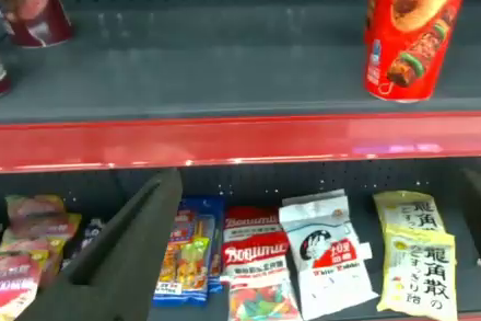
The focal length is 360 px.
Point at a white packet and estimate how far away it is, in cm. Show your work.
Pixel: (332, 276)
Edges: (308, 202), (341, 309)
Size in pixels = √((341 - 308)² + (309 - 202)²) = 112 px
True size ≈ 20.6 cm
Distance from the camera = focal length · true size / size in pixels = 360 · 20.6 / 112 = 66.2 cm
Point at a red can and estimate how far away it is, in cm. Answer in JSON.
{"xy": [32, 13], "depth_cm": 39.2}
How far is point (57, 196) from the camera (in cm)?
75.4
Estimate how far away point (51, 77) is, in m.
0.36
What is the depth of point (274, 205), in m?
0.78
